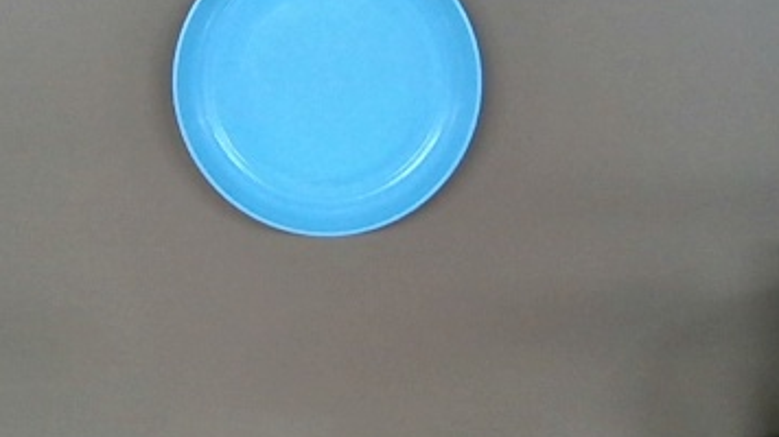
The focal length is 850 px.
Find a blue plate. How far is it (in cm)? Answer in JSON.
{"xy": [327, 55], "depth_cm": 55.3}
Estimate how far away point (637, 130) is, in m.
0.565
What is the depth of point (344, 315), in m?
0.598
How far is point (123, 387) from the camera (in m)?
0.615
